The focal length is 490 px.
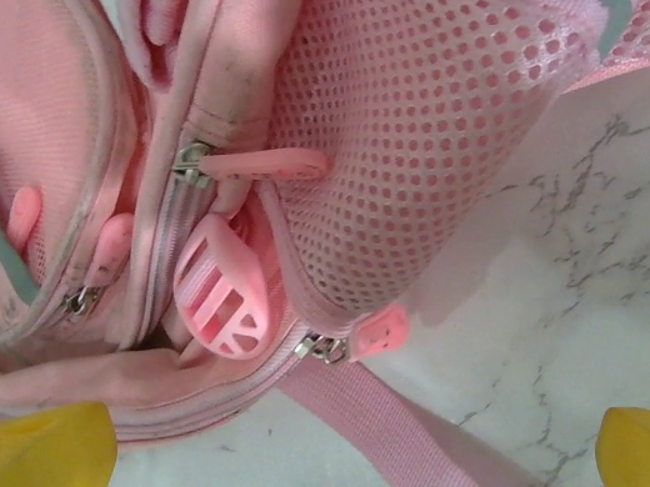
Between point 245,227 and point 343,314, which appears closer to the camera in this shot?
point 343,314

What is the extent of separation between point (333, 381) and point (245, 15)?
122 millimetres

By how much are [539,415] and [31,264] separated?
7.41 inches

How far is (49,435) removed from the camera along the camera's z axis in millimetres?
80

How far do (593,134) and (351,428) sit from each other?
122mm

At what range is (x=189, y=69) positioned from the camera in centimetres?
11.5

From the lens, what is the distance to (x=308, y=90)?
0.378 ft

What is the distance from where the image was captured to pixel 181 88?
11.8 centimetres

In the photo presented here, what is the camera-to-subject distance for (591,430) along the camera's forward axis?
127 millimetres

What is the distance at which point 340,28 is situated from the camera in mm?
104

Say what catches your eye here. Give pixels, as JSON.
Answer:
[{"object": "mesh pocket", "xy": [454, 101]}]

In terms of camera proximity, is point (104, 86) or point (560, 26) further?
point (104, 86)

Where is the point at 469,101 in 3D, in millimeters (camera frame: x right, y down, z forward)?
(25, -25, 84)

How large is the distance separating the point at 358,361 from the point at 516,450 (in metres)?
0.058

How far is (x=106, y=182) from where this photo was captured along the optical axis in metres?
0.162

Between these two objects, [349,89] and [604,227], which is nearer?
[349,89]

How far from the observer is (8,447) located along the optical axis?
7.6 centimetres

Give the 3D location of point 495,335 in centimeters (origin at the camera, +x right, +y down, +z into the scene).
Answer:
(5.0, 2.7, 14.3)
